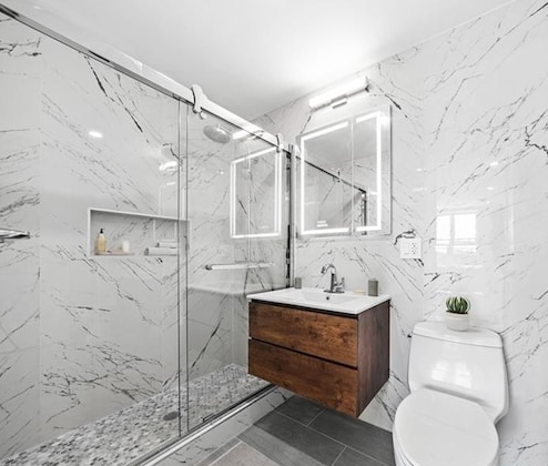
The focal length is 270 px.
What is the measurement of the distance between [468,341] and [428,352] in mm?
193

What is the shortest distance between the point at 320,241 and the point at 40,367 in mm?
1873

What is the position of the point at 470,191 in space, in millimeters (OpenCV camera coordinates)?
(1087, -222, 1394)

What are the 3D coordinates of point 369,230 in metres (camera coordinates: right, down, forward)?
(0.65, -0.01, 1.75)

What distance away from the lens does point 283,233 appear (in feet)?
7.21

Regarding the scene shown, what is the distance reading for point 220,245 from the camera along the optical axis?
1993 millimetres

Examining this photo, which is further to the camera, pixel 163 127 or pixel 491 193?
pixel 163 127

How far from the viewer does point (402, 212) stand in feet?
5.36

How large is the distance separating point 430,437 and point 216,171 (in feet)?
6.55

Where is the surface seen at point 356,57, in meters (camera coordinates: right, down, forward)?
(0.56, -1.13, 1.81)

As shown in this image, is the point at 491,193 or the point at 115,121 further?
the point at 115,121

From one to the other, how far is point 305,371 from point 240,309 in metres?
0.76

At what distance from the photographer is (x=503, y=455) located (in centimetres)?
115

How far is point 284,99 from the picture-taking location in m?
2.32

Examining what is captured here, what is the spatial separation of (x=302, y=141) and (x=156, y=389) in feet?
7.22

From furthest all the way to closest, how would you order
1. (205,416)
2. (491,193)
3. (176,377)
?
(176,377) > (205,416) > (491,193)

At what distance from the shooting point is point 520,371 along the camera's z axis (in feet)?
3.82

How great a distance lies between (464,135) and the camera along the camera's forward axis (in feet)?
4.76

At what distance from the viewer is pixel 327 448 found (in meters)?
1.42

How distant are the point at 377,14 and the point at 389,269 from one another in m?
1.42

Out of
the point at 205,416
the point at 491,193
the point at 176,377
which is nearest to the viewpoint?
the point at 491,193

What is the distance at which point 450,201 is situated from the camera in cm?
145
